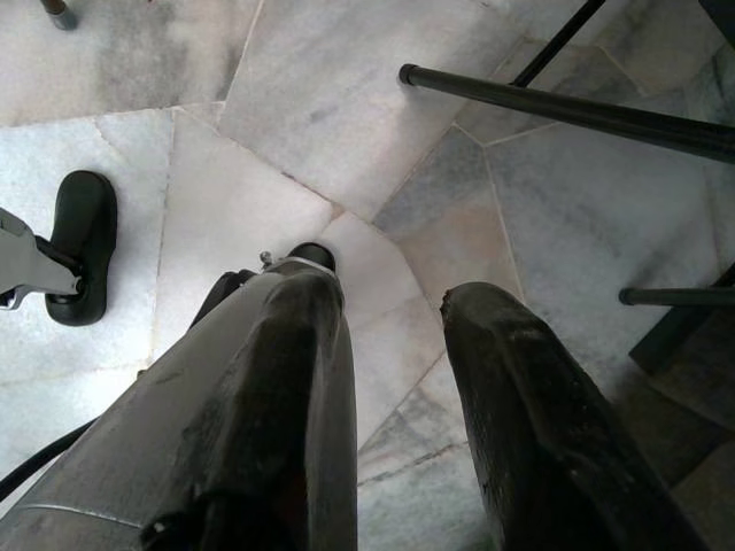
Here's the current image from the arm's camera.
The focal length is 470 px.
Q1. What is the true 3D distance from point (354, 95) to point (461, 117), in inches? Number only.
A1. 5.6

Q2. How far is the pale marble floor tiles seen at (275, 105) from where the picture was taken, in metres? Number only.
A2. 0.587

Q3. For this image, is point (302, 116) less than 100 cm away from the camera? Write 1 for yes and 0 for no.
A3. 1

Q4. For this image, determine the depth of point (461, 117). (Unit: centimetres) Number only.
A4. 60.4

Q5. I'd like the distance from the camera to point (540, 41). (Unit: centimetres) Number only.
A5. 59.4

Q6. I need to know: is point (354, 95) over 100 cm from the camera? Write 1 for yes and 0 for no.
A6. 0

